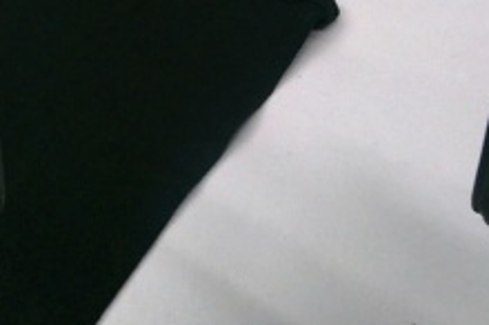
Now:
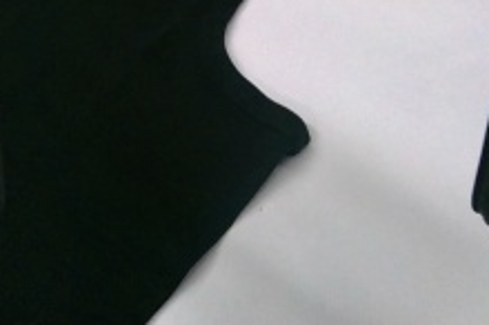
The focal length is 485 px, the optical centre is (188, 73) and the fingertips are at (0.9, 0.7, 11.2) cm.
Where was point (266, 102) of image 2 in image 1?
out of view
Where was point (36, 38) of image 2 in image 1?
out of view
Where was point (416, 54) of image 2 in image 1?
out of view
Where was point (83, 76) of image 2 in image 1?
out of view
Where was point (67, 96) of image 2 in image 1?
[89, 13]
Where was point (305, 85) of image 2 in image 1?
out of view
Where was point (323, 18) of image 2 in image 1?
out of view
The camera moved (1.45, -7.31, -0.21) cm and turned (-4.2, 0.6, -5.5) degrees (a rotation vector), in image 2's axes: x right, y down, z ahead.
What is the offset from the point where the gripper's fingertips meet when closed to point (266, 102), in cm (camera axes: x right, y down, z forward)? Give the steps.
Match in image 1: out of view, so can't triangulate
Depth: about 25.1 cm
Right of the camera = (x - centre x) * depth / focal length = (266 - 188) * 25.1 / 485 = 4.0 cm
Down from the camera = (y - centre y) * depth / focal length = (102 - 73) * 25.1 / 485 = 1.5 cm
Offset = (right, down, depth) - fingertips = (4.0, 1.5, 25.1) - (0.9, 0.7, 11.2) = (3.1, 0.8, 13.9) cm
Is that point where the fingertips would close? no
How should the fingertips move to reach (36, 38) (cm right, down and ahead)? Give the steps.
Match in image 1: out of view, so can't triangulate
Depth: about 30.3 cm
Right of the camera = (x - centre x) * depth / focal length = (36 - 188) * 30.3 / 485 = -9.5 cm
Down from the camera = (y - centre y) * depth / focal length = (38 - 73) * 30.3 / 485 = -2.2 cm
Offset = (right, down, depth) - fingertips = (-9.5, -2.2, 30.3) - (0.9, 0.7, 11.2) = (-10.4, -2.9, 19.1) cm
Is that point where the fingertips would close? no
